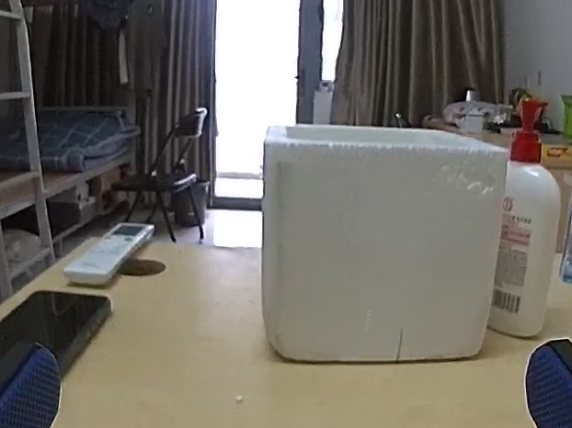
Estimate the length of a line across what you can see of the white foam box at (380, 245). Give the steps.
True size ≈ 16.8 cm
Edges: (263, 242), (496, 248)
Apparent size = √((496 - 263)² + (248 - 242)²) = 233 px
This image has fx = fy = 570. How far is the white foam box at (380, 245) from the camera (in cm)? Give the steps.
Distance from the camera = focal length × true size / apparent size = 570 × 16.8 / 233 = 41.1 cm
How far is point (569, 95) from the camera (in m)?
2.481
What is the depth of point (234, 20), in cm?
391.4
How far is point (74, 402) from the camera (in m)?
0.329
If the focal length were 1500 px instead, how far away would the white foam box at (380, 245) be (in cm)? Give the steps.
Distance from the camera = focal length × true size / apparent size = 1500 × 16.8 / 233 = 108.2 cm
